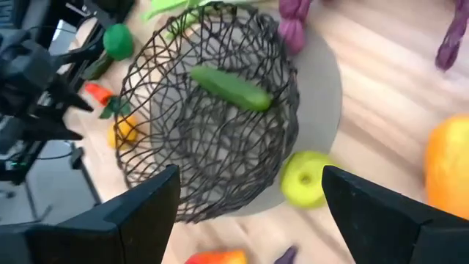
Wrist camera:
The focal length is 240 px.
Which word, right or left, makes 'the green apple is not to the ___ of the gripper' false from the camera's view? Answer: right
If y coordinates were measured upward from the bottom edge of the photo, which of the cucumber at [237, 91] or the green apple would have the smaller y? Answer: the green apple
Are both of these false from the camera's view: 'the green apple is right of the gripper' and 'the gripper is left of the green apple'? Answer: no
In pixel coordinates with the origin at the top-left and y increasing downward, which has the larger y value: the cucumber or the green apple? Answer: the green apple
